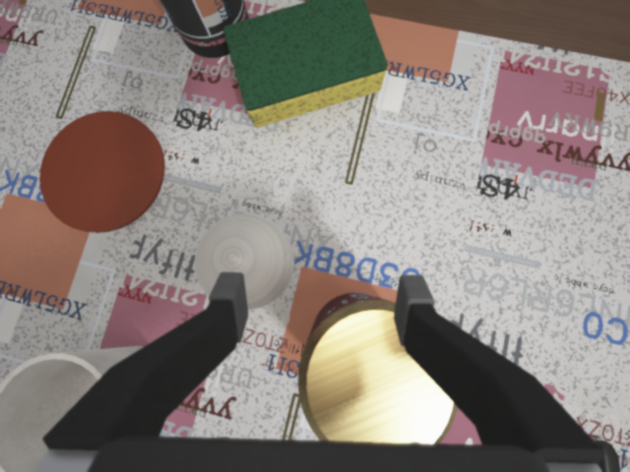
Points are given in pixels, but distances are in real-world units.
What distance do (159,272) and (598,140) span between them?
14.46 inches

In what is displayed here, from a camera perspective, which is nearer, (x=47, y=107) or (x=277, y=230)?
(x=277, y=230)

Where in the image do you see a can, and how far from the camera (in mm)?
[367, 379], 132 mm

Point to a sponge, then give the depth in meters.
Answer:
(305,58), 0.250 meters

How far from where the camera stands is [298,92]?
9.72 inches

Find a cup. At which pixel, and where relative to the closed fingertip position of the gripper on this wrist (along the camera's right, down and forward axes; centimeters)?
(45,400), offset (-16.9, 7.9, 7.8)

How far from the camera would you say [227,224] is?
0.685 ft

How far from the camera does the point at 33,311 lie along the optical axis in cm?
26.5

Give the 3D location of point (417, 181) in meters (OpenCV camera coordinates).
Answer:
(0.083, -0.044, 0.267)

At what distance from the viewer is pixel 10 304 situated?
0.267 metres

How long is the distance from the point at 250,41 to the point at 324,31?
5.7cm

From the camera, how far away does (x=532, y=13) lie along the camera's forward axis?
3.243 ft

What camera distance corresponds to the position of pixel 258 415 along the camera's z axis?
0.247 meters

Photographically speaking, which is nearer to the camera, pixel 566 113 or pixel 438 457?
pixel 438 457

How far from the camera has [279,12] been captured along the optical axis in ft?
0.842

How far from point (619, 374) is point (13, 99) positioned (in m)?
0.538

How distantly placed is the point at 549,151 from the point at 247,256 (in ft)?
0.827

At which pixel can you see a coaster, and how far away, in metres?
[101, 172], 0.275 metres

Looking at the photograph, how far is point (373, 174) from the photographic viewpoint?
0.885 ft

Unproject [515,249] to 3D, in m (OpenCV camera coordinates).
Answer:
(0.155, 0.010, 0.257)

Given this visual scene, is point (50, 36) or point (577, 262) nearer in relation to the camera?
point (577, 262)

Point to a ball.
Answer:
(246,255)
